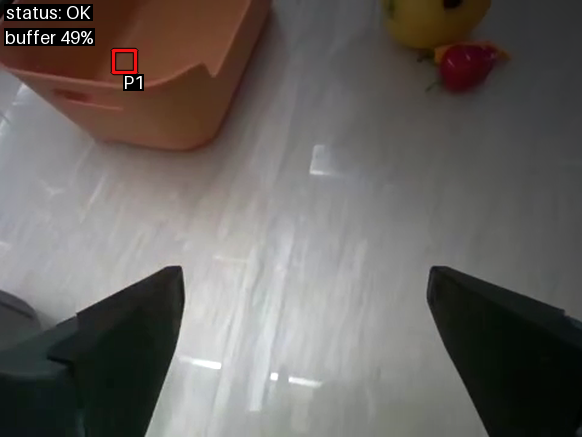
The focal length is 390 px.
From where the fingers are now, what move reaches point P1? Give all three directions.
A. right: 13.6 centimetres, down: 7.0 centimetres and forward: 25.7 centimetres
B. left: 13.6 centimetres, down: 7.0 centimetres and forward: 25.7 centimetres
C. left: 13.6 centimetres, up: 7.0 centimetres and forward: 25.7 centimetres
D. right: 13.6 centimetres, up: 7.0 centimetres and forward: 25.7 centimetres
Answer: C. left: 13.6 centimetres, up: 7.0 centimetres and forward: 25.7 centimetres
